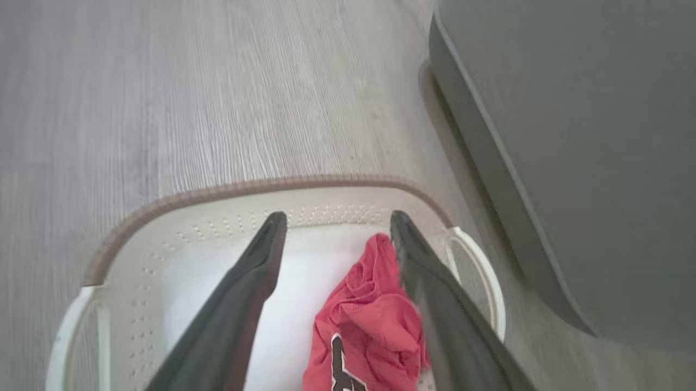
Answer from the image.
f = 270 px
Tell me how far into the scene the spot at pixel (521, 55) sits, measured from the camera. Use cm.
31 cm, roughly.
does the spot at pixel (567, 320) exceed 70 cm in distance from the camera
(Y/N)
N
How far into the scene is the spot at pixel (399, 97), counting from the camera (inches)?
The depth is 21 in.
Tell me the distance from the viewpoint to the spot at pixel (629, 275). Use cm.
Its depth is about 25 cm.
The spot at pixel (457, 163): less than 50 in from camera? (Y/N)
Y
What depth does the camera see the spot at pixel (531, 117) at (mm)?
It's 314 mm away.
